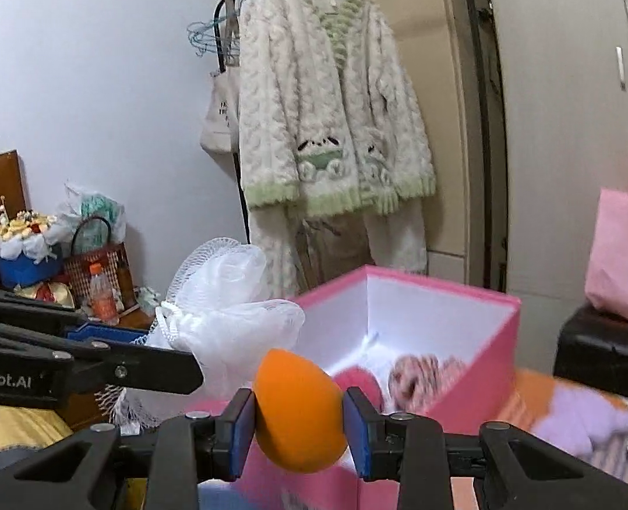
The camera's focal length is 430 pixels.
Is the sponge at <297, 410> more remote from the camera than the scrunchie at <423, 372>? Answer: No.
Is the point at <470, 307> more remote from the camera than the point at <627, 292>? Answer: No.
Is the point at <1, 99> more remote from the camera than the point at <231, 159>? Answer: No.
Is the point at <209, 62> more remote from the camera than the point at <49, 357>? Answer: Yes.
At what distance from the camera does the point at <480, 259> appear? Answer: The point at <480, 259> sits about 1.315 meters away.
Between the sponge at <297, 410> and the point at <231, 159>, what's the distance? Answer: Roughly 1.564 meters in a straight line.
How much is the distance from the point at <209, 62> to the scrunchie at <423, 372>? Answer: It comes to 1.437 meters.
